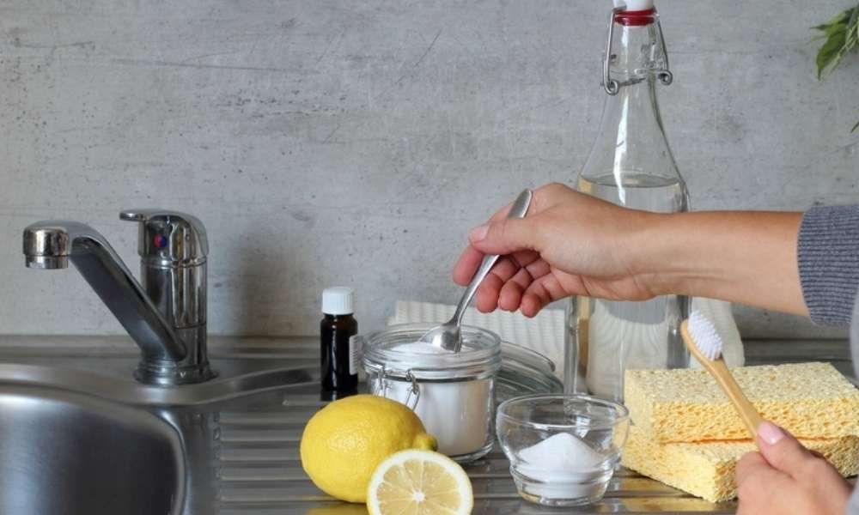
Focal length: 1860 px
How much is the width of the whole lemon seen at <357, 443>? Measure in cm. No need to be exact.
6 centimetres
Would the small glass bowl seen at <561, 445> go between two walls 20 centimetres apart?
yes
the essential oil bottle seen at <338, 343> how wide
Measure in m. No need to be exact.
0.02 metres
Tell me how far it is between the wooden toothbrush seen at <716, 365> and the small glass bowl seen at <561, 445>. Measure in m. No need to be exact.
0.12 metres
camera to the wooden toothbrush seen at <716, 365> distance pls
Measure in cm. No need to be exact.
107 centimetres
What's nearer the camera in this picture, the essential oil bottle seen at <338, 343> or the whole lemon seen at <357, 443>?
the whole lemon
